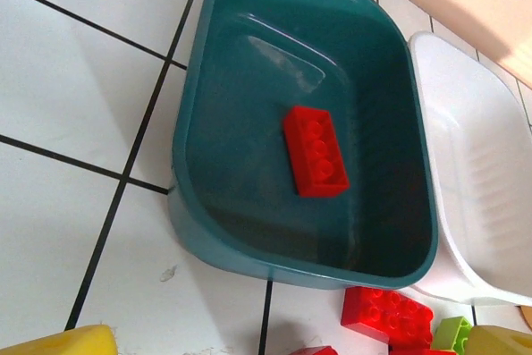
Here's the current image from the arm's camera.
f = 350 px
How far into the scene is the white tray @ (503, 254), counting from the camera? Tell me briefly. -> I'd estimate 33.6 centimeters.
How far away from the fingertips is the dark teal plastic tray @ (269, 54)? Tell me briefly. -> Approximately 26.4 centimeters.
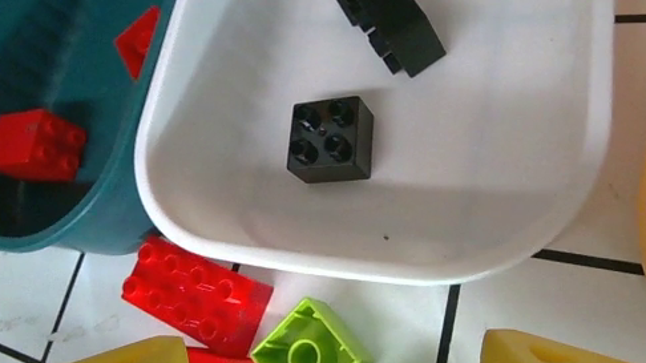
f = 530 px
How far into the scene is the green lego @ (310, 358), counting from the camera? Tell me briefly. -> I'd estimate 19.6 centimeters.
How far away from the fingertips is the white container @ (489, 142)? Tell me briefly. -> Approximately 14.3 centimeters.
